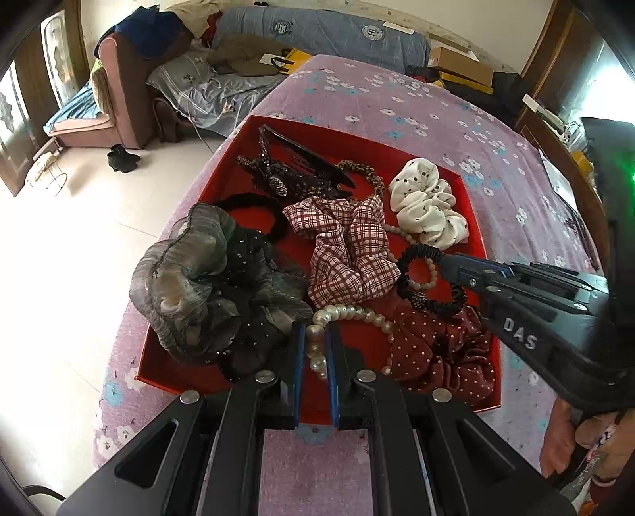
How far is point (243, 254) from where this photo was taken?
125 mm

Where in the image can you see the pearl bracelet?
(349, 314)

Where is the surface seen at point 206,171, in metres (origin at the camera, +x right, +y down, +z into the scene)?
(-0.109, -0.094, 0.214)

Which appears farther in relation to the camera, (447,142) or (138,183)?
(138,183)

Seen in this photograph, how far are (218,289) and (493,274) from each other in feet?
0.478

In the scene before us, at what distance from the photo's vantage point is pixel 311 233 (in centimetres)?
15.9

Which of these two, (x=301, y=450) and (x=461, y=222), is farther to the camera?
(x=461, y=222)

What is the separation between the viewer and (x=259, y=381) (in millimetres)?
77

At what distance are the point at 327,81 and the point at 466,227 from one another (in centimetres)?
36.3

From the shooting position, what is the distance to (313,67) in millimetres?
391

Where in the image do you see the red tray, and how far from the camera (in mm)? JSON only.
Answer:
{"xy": [462, 193], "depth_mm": 218}

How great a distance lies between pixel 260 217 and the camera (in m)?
0.185

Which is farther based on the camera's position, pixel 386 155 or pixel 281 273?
pixel 386 155

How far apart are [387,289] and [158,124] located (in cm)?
179.7

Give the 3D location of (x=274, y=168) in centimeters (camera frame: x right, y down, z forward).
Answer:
(-3.0, -6.9, 16.4)

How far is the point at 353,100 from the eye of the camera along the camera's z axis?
33.3 centimetres

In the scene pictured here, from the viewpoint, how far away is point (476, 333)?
0.464 feet

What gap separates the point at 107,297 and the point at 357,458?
1217 millimetres

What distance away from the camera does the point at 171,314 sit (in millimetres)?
83
